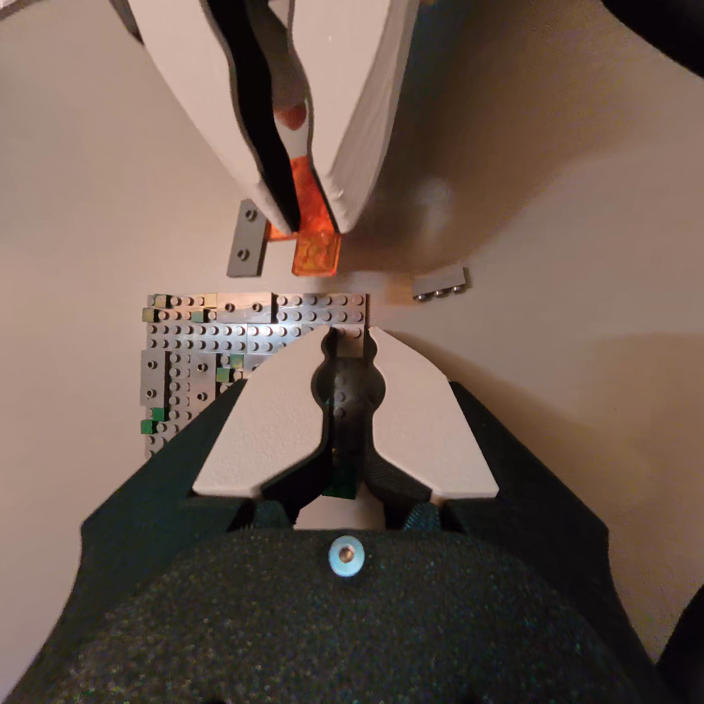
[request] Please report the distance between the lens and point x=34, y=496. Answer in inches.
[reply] Estimated at 7.6 inches.
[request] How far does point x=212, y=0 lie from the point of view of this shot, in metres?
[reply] Roughly 0.066 metres from the viewpoint.
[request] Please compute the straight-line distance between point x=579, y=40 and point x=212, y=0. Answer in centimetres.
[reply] Somewhere around 15.5 centimetres.
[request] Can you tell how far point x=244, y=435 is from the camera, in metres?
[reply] Estimated at 0.075 metres.
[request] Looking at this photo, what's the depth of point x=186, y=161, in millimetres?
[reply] Point x=186, y=161 sits about 169 millimetres away.
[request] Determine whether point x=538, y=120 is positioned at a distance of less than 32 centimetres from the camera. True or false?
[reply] true
